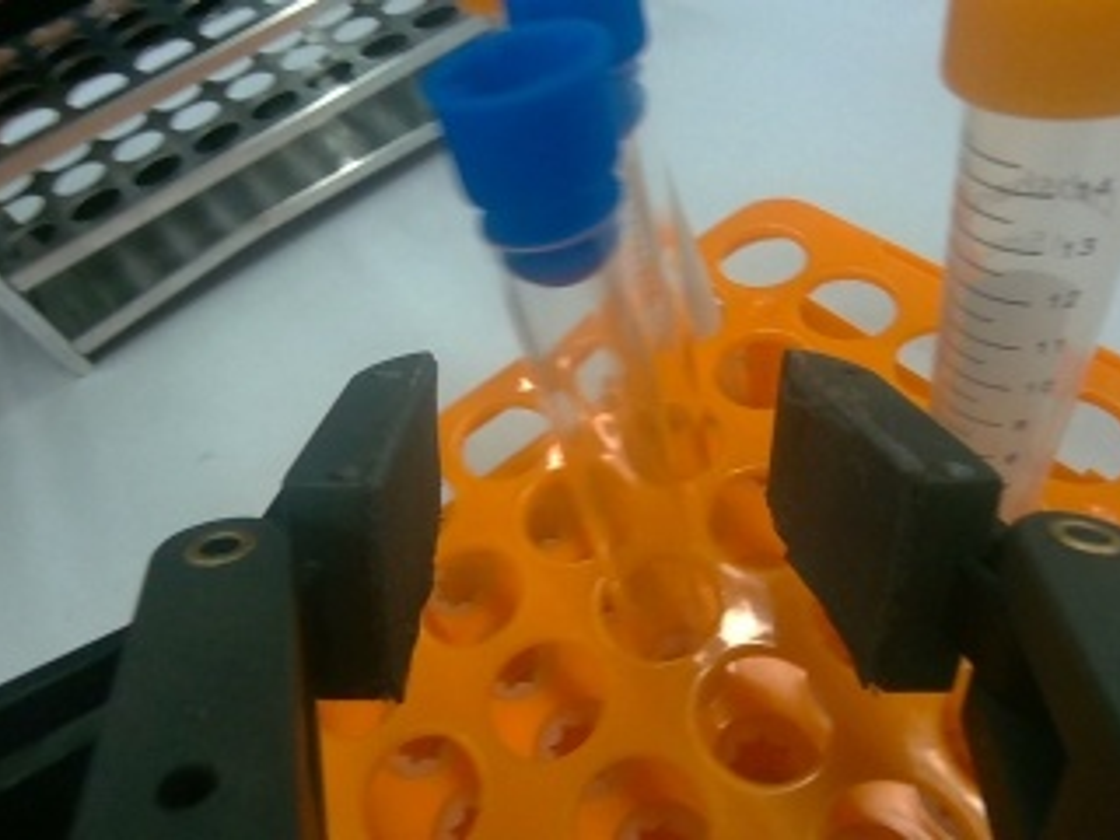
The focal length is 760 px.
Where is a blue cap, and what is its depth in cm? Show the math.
Position in the image: (519, 92)
Opposite edges: (455, 164), (618, 145)
Apparent span = √((618 − 455)² + (164 − 145)²) = 164 px
Physical span ≈ 1.4 cm
Distance from the camera = focal length × physical span ÷ apparent span = 760 × 1.4 ÷ 164 = 6.5 cm
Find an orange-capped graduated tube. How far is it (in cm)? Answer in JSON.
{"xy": [1069, 71], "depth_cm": 5.8}
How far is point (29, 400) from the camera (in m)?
0.27
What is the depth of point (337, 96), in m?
0.27
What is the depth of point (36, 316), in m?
0.25
